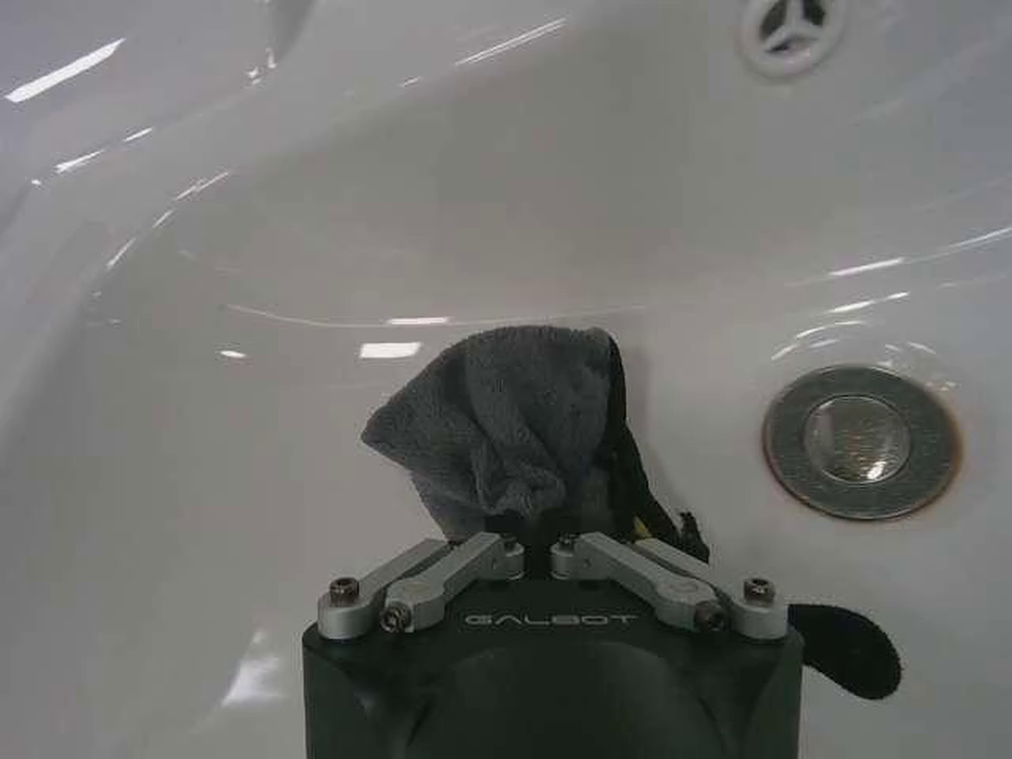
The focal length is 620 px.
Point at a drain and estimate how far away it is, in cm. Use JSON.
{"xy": [862, 446], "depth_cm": 21.7}
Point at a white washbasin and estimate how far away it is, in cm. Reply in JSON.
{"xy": [275, 198], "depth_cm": 26.2}
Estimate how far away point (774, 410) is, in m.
0.235
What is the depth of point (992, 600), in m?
0.188
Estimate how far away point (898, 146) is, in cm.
20.1
